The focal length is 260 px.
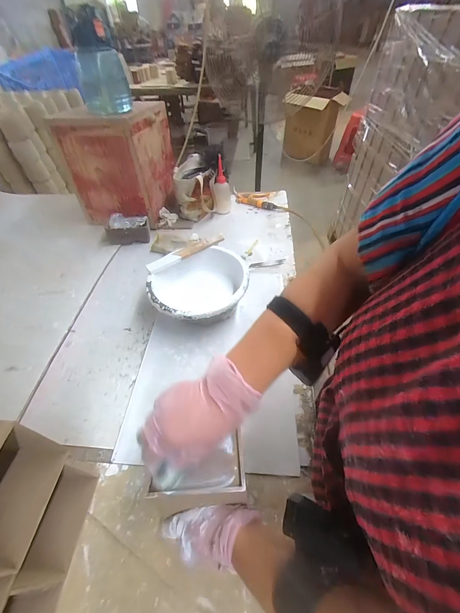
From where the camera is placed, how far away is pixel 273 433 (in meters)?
0.447

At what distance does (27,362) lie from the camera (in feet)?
1.706

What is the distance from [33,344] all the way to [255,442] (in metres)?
0.494

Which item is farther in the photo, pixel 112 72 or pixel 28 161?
pixel 28 161

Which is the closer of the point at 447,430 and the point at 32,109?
the point at 447,430

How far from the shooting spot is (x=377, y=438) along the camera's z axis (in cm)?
15.7

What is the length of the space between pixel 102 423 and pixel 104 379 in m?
0.084

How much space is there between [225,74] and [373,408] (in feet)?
9.558

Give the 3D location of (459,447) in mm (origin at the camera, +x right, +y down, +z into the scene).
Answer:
(107, 66, 122)

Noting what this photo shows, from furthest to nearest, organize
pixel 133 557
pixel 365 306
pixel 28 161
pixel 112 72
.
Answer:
pixel 28 161 → pixel 112 72 → pixel 133 557 → pixel 365 306

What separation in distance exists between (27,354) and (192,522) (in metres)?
0.463

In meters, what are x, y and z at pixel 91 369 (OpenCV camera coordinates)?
(-0.278, 0.127, 0.523)

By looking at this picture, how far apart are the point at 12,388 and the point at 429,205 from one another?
65.0 centimetres

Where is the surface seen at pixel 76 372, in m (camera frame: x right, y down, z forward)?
(-0.302, 0.130, 0.513)

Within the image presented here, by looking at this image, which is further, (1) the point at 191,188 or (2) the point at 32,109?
(2) the point at 32,109

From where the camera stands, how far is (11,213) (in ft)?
3.341

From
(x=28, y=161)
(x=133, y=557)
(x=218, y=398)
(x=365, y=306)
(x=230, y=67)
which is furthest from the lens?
(x=230, y=67)

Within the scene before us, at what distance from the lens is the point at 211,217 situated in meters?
0.914

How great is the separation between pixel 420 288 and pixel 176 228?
0.821 metres

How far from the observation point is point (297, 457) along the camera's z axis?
0.418 metres

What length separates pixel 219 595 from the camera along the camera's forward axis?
1.039 feet

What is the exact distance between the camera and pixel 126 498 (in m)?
0.384

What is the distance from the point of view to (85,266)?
734 mm
